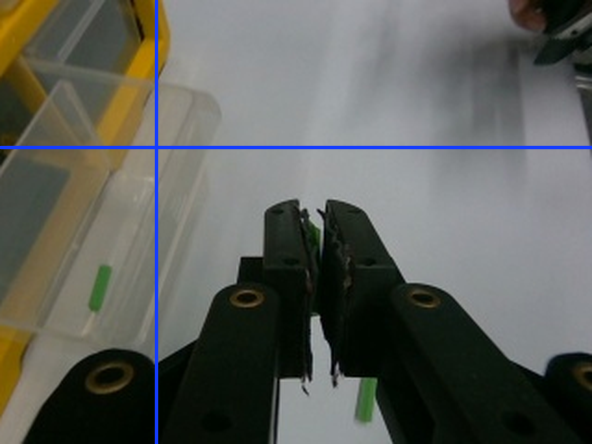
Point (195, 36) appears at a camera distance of 34.9 centimetres.
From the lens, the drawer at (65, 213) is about 22.0 centimetres away.
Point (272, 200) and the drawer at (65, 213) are 12.8 centimetres apart.
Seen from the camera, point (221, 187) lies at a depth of 27.7 centimetres.
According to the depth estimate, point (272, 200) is 27.6 centimetres from the camera.
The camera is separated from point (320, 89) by 32.7 centimetres.
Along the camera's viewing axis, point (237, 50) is 34.3 centimetres out.
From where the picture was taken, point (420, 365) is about 6.1 centimetres away.
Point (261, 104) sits 31.6 centimetres from the camera.
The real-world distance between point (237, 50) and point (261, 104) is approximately 6.6 centimetres.
